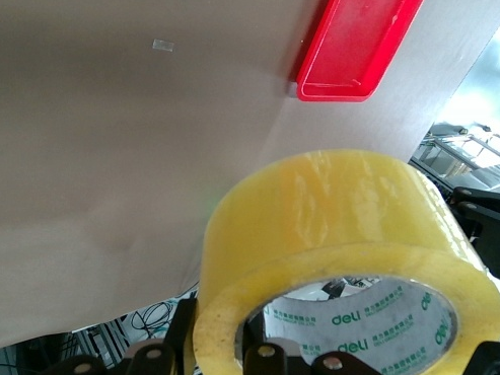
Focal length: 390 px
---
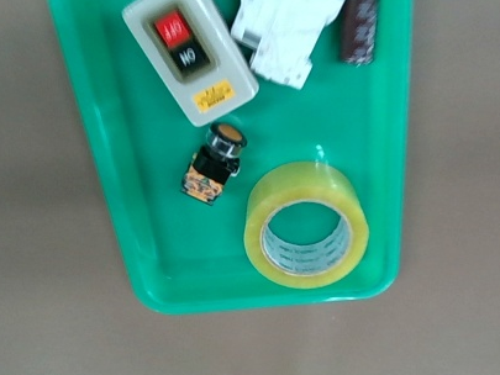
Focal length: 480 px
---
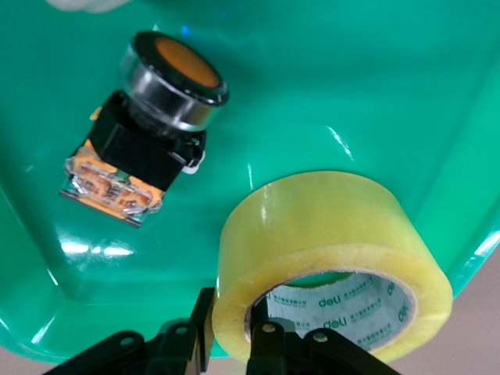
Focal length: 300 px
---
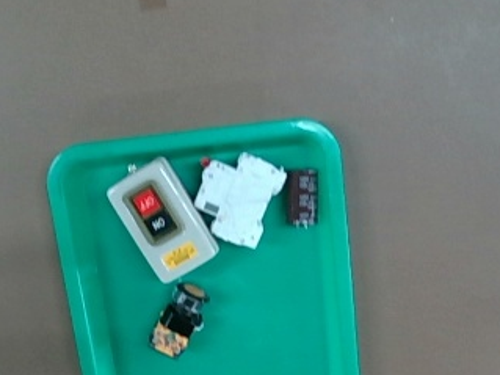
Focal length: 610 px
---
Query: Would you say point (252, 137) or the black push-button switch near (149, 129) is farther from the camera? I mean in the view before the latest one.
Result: point (252, 137)
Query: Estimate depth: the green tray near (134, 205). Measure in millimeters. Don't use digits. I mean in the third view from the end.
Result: four hundred fifty millimetres
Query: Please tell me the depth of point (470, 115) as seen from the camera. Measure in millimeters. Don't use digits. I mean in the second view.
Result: four hundred seventeen millimetres
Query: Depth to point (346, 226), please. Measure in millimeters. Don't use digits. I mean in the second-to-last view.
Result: one hundred nineteen millimetres
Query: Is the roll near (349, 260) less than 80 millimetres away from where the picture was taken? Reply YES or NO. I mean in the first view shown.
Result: NO
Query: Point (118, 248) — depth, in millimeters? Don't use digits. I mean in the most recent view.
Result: five hundred seventy-five millimetres
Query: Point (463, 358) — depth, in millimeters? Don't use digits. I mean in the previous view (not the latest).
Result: three hundred twelve millimetres
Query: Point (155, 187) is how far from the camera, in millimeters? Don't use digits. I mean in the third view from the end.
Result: four hundred fifty-six millimetres
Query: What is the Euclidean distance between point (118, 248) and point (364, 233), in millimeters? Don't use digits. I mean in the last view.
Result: two hundred thirty-six millimetres
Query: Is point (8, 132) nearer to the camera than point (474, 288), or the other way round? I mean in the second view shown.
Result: point (8, 132)
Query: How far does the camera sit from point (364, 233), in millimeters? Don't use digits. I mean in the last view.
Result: five hundred eighty-four millimetres
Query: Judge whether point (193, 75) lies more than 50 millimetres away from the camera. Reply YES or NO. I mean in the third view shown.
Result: YES
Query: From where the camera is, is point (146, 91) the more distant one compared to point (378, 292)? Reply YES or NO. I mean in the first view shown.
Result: YES
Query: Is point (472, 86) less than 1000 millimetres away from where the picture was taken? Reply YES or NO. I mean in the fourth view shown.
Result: YES
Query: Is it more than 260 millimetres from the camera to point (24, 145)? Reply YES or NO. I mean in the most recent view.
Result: YES
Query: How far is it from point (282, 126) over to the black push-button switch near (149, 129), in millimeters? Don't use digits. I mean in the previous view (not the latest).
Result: fifty-seven millimetres
